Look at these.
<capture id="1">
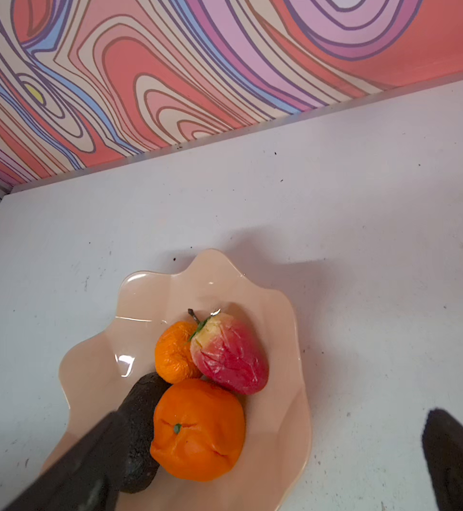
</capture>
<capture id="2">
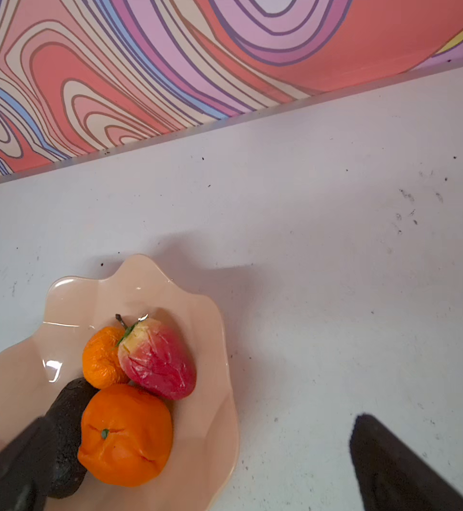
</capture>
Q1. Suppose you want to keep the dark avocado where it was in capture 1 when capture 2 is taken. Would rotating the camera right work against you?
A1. yes

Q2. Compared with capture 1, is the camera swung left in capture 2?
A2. no

